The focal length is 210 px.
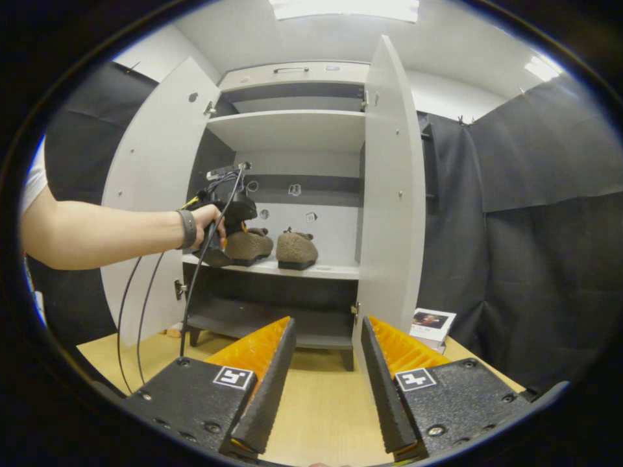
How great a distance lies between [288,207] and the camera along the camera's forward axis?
0.73 meters

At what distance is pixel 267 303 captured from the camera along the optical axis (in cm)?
65.5

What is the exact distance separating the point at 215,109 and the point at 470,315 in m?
1.60

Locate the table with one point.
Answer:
(315, 402)

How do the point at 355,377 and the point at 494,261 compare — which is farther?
the point at 494,261

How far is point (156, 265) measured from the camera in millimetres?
376

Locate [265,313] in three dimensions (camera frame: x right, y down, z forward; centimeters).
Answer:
(-14.2, 26.8, 56.7)

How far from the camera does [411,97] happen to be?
0.19 metres

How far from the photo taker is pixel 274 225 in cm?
73.5

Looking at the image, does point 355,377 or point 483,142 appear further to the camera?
point 483,142

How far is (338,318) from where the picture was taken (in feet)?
1.83

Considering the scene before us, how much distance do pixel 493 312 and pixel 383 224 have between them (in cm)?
111.1

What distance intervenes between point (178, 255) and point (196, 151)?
32.5 centimetres

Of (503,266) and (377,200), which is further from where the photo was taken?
(503,266)

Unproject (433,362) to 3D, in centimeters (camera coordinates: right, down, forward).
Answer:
(5.7, 7.2, 6.9)

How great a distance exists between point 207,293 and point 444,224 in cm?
109.2

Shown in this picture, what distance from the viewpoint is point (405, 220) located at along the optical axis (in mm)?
203

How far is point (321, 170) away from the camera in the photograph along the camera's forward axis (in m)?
0.71
